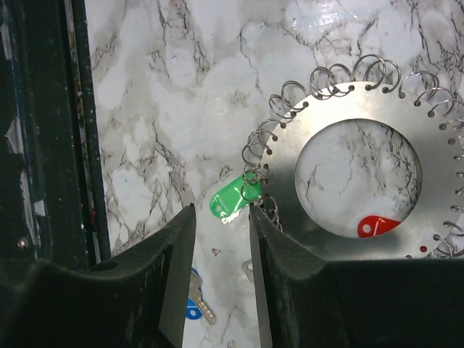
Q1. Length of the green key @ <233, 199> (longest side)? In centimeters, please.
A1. 4.9

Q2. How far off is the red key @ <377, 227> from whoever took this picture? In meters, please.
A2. 0.209

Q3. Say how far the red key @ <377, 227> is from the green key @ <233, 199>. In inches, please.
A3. 4.3

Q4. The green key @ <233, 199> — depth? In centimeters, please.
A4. 23.3

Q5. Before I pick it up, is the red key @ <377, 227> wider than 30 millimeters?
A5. nope

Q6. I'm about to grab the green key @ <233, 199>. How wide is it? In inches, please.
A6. 0.9

